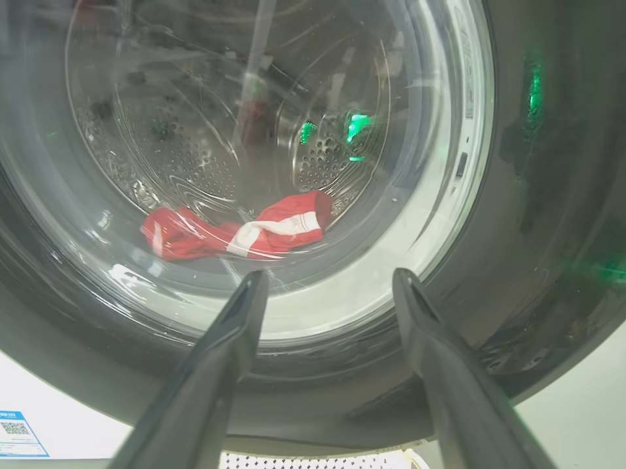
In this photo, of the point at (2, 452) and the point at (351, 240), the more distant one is the point at (2, 452).
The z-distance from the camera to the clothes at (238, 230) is fourteen inches.
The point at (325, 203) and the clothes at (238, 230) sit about four inches from each other.
